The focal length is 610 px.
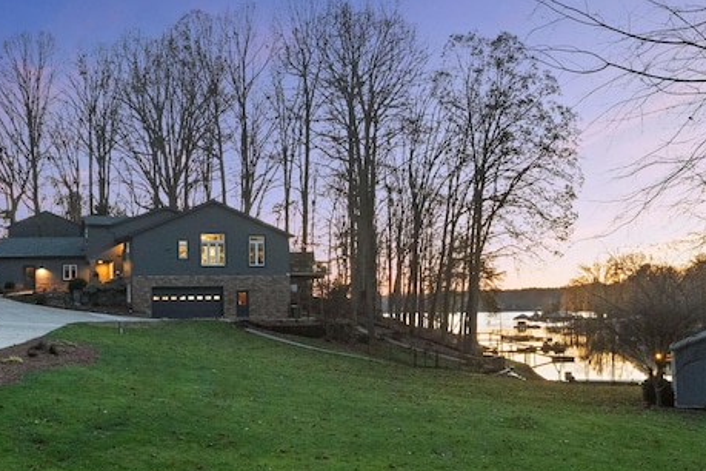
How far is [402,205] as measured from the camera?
43.4m

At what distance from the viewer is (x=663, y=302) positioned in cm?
2247

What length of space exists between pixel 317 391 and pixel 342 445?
5.77m

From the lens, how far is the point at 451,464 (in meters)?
9.38

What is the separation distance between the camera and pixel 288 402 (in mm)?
13725

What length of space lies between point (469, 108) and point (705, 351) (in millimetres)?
17654

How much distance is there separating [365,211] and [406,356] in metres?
8.05

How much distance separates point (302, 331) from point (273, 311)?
109 inches

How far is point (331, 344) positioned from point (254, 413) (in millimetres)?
19403

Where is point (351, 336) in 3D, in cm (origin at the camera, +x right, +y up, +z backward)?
(-12, -532, -3221)

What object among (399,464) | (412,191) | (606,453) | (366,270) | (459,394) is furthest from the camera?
(412,191)

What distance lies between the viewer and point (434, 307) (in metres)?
38.9

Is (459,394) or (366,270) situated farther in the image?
(366,270)

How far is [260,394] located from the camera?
47.0 ft

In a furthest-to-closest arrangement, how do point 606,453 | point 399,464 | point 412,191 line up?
point 412,191 → point 606,453 → point 399,464

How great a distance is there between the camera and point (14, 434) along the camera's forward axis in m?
8.58

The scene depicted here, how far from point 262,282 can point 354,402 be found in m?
20.4

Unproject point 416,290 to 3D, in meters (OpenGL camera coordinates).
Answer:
(4.05, -3.59, -40.36)

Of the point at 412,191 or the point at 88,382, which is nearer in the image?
the point at 88,382

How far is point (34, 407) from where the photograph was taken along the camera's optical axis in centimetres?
1001

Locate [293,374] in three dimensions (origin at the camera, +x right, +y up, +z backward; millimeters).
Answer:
(-1854, -4279, -18566)

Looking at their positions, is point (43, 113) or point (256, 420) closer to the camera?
point (256, 420)

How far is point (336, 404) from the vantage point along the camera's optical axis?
14241mm
